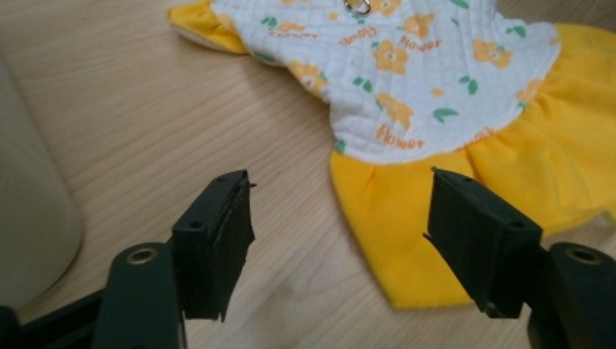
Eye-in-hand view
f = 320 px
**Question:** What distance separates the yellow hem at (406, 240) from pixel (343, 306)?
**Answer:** 42mm

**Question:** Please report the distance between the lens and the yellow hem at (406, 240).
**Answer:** 149mm

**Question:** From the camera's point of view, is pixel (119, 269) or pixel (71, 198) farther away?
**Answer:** pixel (71, 198)

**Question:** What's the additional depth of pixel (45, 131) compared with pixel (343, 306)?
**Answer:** 54mm

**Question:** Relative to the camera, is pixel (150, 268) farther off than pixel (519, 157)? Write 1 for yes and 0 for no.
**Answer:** 0

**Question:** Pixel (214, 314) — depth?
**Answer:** 72mm

